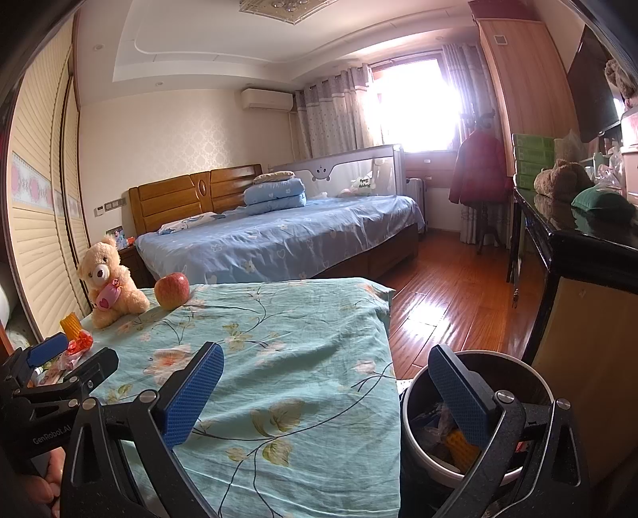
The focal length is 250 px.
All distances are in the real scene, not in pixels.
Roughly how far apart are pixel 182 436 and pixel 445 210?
2859 millimetres

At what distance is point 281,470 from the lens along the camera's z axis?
158 millimetres

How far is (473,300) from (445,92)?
2.197 metres

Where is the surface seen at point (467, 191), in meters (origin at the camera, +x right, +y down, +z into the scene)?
(1.308, -0.747, 1.879)

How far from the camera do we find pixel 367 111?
2.475 metres

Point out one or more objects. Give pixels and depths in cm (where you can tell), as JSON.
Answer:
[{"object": "crumpled orange-red wrapper", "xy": [78, 345]}, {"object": "white bin", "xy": [423, 446]}, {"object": "wooden floor", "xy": [443, 303], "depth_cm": 129.6}, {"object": "dark cabinet", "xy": [566, 247]}]

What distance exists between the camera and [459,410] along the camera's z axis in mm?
72

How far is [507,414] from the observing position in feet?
0.167

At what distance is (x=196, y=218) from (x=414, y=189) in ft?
7.380

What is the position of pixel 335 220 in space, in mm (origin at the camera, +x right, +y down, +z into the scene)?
(57, -263, 1199)

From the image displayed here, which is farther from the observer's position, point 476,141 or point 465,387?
point 476,141

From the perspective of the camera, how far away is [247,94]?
2573mm

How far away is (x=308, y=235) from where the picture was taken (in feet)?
3.380

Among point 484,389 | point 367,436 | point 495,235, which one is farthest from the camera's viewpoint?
point 495,235

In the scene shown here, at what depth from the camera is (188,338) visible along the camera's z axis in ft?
1.259

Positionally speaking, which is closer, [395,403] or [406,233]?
[395,403]

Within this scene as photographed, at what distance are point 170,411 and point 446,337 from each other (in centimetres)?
117.5

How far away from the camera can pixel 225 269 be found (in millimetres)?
768
